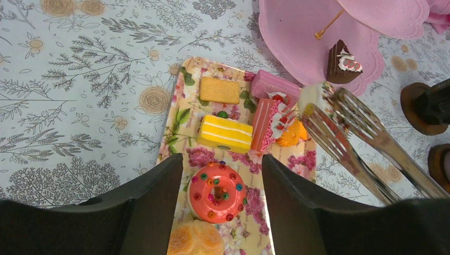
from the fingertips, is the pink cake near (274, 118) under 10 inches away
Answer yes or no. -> Yes
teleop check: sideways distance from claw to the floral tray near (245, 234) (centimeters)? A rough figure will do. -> 3 centimeters right
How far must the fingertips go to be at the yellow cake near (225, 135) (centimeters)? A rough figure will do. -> 13 centimeters
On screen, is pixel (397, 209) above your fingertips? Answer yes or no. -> No
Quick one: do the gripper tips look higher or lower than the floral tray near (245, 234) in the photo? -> Higher
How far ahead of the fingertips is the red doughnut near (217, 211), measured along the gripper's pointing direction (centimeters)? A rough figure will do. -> 1 centimeter
